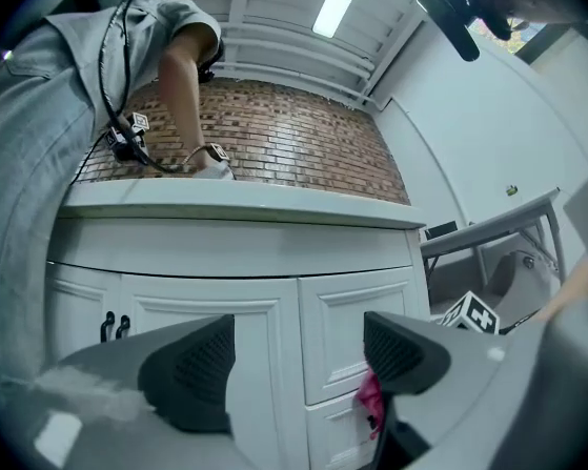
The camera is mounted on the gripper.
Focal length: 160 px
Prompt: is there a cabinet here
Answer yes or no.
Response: yes

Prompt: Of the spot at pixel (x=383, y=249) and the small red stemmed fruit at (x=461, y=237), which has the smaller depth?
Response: not visible

